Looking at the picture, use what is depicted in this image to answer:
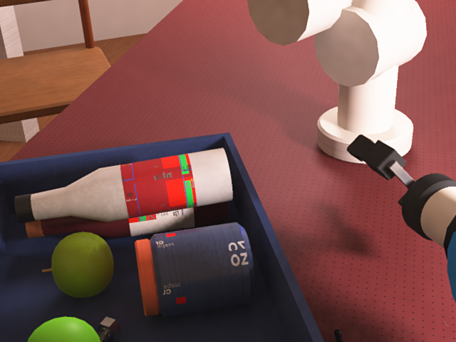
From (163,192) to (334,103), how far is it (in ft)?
1.588

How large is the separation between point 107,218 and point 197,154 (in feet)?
0.393

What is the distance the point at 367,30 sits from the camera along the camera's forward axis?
0.826 m

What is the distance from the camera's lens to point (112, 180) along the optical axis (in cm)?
70.2

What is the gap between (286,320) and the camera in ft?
2.037

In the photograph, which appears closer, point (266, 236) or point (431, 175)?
point (431, 175)

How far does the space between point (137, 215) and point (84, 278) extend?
94 millimetres

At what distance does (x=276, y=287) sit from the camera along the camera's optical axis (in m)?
0.650

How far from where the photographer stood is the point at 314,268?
728 millimetres

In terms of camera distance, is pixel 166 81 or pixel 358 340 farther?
pixel 166 81

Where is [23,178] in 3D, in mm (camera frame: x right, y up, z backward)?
(-254, -9, -824)

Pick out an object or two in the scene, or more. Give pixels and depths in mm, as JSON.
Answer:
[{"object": "jar", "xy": [195, 269], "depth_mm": 625}]

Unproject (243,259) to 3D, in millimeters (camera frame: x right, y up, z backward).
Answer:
(15, -85, -632)

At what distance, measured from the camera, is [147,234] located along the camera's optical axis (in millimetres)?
783

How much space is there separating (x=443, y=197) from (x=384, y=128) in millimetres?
349

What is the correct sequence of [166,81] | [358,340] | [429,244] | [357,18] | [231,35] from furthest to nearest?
[231,35]
[166,81]
[357,18]
[429,244]
[358,340]

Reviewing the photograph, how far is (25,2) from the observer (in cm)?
192.6

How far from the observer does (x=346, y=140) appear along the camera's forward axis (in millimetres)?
912
